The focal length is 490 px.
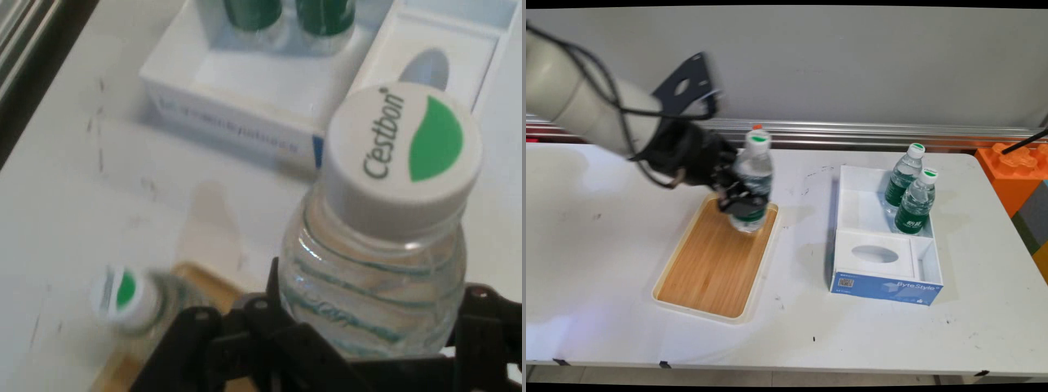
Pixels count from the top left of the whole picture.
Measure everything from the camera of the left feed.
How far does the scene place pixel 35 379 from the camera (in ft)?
1.449

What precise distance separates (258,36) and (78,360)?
371mm

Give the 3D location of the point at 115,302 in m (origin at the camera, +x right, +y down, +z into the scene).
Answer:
(-0.076, 0.056, 0.258)

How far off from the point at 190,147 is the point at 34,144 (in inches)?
6.97

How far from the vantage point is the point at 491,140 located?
1.560 ft

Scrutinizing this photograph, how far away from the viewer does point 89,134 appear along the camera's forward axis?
545mm

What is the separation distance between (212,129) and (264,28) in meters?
0.126

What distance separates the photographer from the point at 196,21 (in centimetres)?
52.2

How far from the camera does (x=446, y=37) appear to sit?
17.39 inches

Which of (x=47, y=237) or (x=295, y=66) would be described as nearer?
(x=47, y=237)

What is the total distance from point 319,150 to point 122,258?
21.6 cm

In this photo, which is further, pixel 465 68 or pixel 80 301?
pixel 80 301

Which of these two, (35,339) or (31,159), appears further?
(31,159)

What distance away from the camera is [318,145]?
1.415 ft

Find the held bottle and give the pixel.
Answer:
[392,213]

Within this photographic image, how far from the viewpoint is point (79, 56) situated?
1.952 ft

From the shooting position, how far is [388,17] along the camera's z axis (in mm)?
456

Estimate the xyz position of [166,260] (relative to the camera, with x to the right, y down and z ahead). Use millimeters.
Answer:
(-92, 62, 472)
